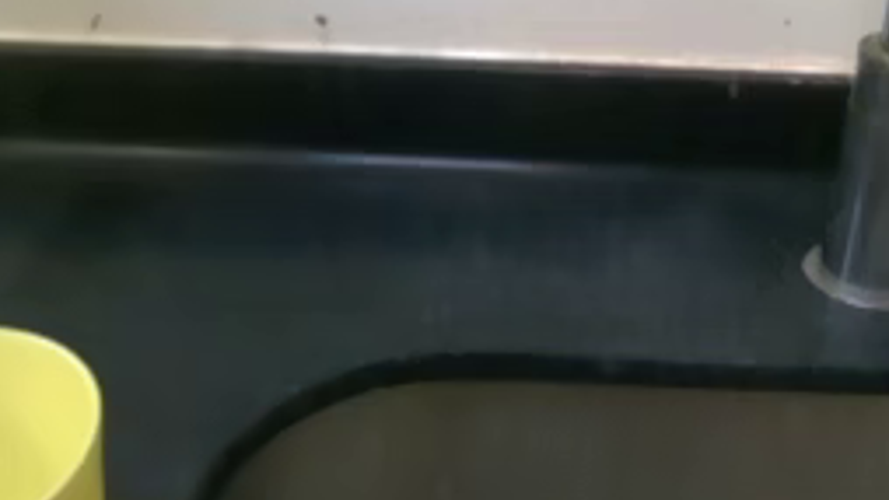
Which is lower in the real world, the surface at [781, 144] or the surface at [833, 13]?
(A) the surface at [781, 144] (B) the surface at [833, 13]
A
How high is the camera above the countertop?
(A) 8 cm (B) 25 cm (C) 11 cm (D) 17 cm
B
